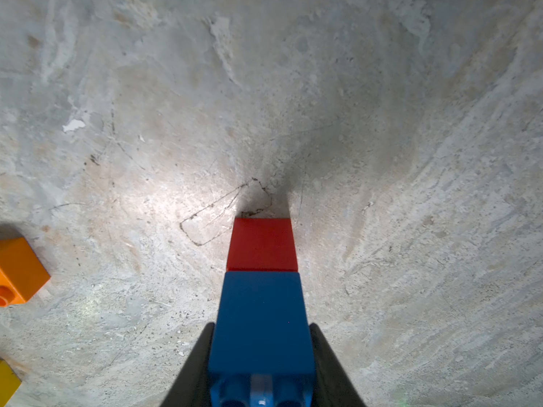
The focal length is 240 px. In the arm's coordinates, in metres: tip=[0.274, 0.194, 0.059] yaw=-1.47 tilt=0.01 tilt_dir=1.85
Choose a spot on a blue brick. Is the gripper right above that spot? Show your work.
Blue brick: pixel (260, 303)
Spot straight below the gripper: (260, 338)
Error right in the image ~ 0.000 m
Error up in the image ~ 0.017 m
Image right, in the arm's axes = (cos(yaw), sin(yaw)) = (cos(-1.47), sin(-1.47)) = (0.101, -0.995)
Image up, in the arm's axes = (-sin(yaw), cos(yaw)) = (0.995, 0.101)
Move = error right * image right + error up * image up = 0.000 * (0.101, -0.995) + 0.017 * (0.995, 0.101) = (0.017, 0.002) m
Target = tip + move = (0.274, 0.194) + (0.017, 0.002) = (0.291, 0.196) m
Length of the move = sqrt(0.017**2 + 0.002**2) = 0.017 m
Lined up (within 0.02 m)? 0.017 < 0.02, so yes
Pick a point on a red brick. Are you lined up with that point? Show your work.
Red brick: pixel (261, 244)
Spot straight below the gripper: (260, 338)
Error right in the image ~ 0.000 m
Error up in the image ~ 0.017 m
Image right, in the arm's axes = (cos(yaw), sin(yaw)) = (cos(-1.47), sin(-1.47)) = (0.101, -0.995)
Image up, in the arm's axes = (-sin(yaw), cos(yaw)) = (0.995, 0.101)
Move = error right * image right + error up * image up = 0.000 * (0.101, -0.995) + 0.017 * (0.995, 0.101) = (0.017, 0.002) m
Target = tip + move = (0.274, 0.194) + (0.017, 0.002) = (0.291, 0.196) m
Length of the move = sqrt(0.017**2 + 0.002**2) = 0.017 m
Lined up (within 0.02 m)? 0.017 < 0.02, so yes
